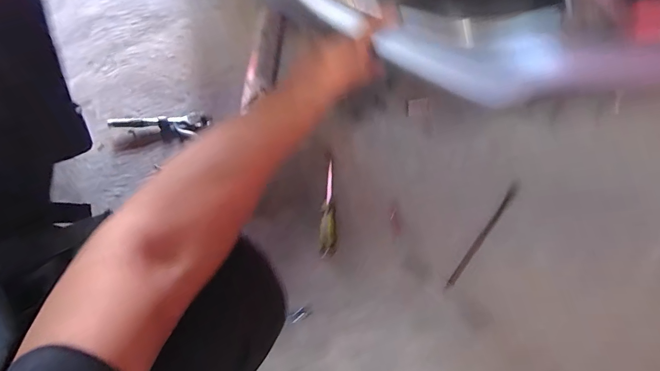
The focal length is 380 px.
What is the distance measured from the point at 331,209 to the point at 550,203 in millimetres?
505

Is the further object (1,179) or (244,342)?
(1,179)

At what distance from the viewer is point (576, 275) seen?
722 millimetres

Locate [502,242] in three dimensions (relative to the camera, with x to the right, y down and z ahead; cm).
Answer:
(36.7, 12.1, 81.2)

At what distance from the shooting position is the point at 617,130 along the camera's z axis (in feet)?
2.727

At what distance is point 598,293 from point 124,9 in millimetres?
1179

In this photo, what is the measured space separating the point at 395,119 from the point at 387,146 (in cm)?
12.1

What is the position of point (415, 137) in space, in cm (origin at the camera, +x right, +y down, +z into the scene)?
(17.5, -9.7, 77.9)

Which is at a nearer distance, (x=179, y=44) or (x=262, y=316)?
(x=262, y=316)

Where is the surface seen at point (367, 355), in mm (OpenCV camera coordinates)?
(64, 290, 648)

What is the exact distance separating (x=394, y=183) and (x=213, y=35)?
1.798 feet

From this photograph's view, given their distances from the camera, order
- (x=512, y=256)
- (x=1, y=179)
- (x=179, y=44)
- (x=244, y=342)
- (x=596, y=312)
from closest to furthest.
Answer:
(x=244, y=342)
(x=1, y=179)
(x=596, y=312)
(x=512, y=256)
(x=179, y=44)

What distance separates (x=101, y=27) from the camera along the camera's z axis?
2.918 feet

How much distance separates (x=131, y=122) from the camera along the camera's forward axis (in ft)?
2.552

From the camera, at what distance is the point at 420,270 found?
27.64 inches

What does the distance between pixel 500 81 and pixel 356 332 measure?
45.5cm

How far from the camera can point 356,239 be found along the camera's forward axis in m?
0.743

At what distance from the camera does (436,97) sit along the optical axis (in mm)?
844

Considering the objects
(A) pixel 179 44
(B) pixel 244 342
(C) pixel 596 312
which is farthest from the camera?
(A) pixel 179 44

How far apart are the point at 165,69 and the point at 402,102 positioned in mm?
539

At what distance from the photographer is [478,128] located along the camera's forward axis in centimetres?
72.8

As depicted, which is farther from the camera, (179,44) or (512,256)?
(179,44)

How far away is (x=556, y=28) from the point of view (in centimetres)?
45.6
